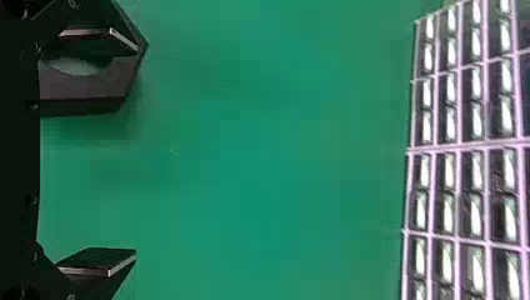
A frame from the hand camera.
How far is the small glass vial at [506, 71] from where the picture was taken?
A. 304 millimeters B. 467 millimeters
B
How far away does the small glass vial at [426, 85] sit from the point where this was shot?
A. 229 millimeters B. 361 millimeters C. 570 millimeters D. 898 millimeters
C
